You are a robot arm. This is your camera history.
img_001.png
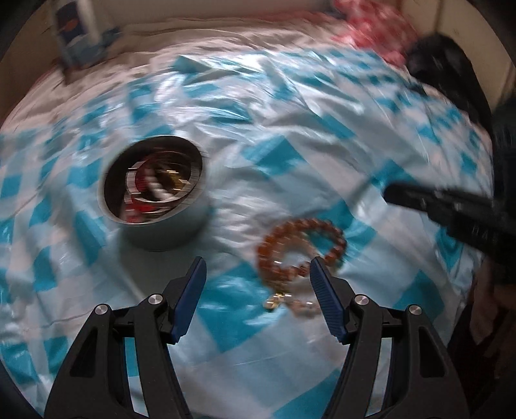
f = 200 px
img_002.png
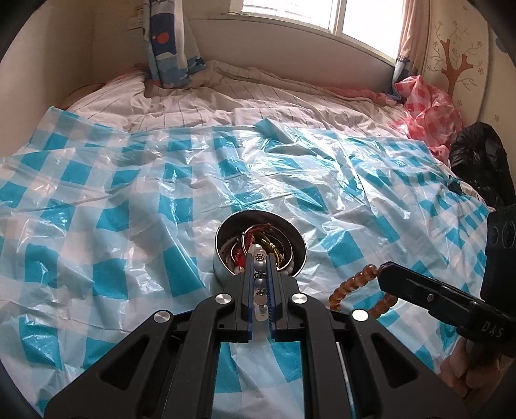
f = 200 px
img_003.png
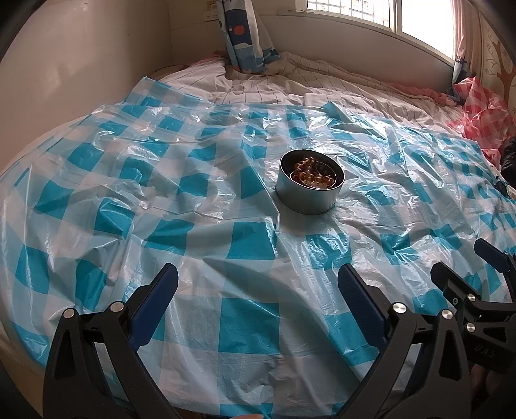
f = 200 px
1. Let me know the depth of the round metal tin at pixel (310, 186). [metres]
I'd say 0.268 metres.
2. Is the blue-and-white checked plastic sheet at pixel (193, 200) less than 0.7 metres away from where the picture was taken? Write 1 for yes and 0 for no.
1
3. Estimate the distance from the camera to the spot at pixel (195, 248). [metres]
About 0.235 metres.
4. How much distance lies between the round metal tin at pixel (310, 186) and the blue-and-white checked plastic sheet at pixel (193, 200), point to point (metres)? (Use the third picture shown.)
They're about 0.169 metres apart.
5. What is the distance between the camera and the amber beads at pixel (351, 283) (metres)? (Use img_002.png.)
Looks like 0.134 metres.
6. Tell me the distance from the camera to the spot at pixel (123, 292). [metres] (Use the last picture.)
The camera is 0.168 metres from the spot at pixel (123, 292).
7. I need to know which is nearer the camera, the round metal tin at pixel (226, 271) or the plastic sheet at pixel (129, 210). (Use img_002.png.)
The round metal tin is nearer.
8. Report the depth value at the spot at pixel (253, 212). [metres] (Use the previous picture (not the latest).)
About 0.238 metres.
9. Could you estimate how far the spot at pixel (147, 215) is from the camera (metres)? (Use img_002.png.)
It's about 0.244 metres away.
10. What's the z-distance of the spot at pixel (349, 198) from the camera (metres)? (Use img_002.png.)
Estimated at 0.341 metres.
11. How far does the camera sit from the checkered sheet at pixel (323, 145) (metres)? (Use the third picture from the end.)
That's 0.221 metres.
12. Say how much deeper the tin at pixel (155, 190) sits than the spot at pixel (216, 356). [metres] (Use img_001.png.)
Looks like 0.053 metres.
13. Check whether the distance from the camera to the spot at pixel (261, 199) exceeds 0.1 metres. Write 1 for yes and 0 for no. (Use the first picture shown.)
1
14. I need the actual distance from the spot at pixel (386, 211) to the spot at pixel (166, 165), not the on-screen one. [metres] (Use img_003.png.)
Somewhere around 0.398 metres.
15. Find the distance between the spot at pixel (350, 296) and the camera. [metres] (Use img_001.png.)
Looks like 0.078 metres.
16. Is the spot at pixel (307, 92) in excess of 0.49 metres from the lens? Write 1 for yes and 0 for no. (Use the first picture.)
0
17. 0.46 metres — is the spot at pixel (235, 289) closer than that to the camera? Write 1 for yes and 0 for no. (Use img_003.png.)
1
